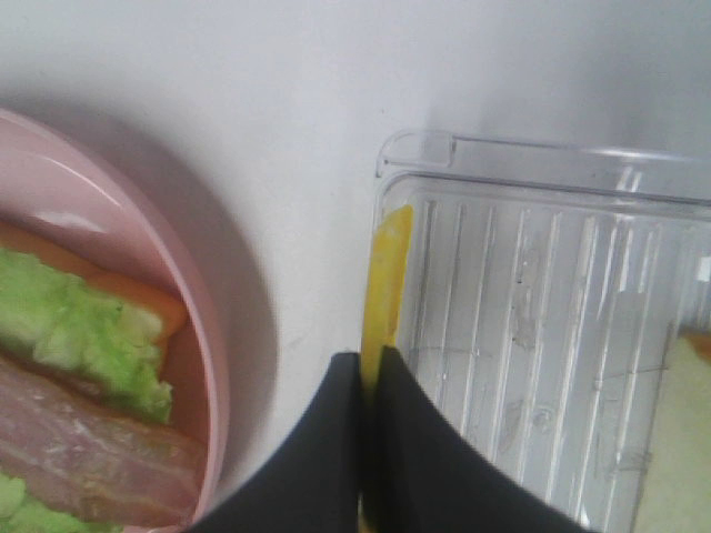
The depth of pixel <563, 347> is 21.2 cm.
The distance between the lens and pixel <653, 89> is 19.1 cm.
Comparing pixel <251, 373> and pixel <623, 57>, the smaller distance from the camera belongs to pixel <623, 57>.
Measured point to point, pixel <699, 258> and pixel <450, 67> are 11.1 cm apart.
